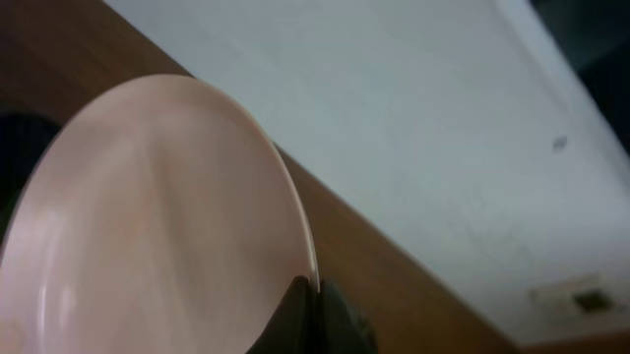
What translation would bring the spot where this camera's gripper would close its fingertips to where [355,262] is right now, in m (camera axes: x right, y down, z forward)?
(0.076, 0.115, 0.461)

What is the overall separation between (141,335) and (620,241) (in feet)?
2.487

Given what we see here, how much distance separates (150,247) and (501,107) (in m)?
0.483

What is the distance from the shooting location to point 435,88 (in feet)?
1.500

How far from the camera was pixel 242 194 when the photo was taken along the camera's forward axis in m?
0.135

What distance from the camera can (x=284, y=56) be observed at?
1.533 ft

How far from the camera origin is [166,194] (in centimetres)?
15.7

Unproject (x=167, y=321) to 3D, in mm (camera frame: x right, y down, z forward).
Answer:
(-67, 67, 146)

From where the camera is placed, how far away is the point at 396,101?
0.481m

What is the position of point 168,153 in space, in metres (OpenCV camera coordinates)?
(-0.070, -0.011, 0.156)

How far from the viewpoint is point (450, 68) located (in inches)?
17.23

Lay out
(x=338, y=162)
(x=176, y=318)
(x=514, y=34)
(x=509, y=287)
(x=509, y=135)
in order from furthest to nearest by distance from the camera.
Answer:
1. (x=509, y=287)
2. (x=338, y=162)
3. (x=509, y=135)
4. (x=514, y=34)
5. (x=176, y=318)

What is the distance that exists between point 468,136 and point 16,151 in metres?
0.553

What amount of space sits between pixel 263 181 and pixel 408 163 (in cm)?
45.6

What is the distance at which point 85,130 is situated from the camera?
168 millimetres

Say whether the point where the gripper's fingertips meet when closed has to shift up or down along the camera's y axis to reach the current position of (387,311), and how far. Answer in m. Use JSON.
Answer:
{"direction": "down", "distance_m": 0.198}

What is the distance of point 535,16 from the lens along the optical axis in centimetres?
38.3

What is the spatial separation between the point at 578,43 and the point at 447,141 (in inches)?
7.69

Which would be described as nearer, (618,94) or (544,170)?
(618,94)

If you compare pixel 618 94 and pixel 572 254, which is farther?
pixel 572 254

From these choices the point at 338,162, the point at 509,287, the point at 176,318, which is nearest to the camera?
the point at 176,318

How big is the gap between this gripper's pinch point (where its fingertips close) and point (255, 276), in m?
0.042

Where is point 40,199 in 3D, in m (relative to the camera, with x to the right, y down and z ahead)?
(-0.148, 0.013, 0.172)

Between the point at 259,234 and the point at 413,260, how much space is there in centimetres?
63.5

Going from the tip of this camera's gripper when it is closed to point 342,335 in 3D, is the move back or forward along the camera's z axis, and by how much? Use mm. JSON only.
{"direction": "back", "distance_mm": 34}

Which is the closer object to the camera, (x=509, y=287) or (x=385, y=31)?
(x=385, y=31)

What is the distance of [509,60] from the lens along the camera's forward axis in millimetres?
419
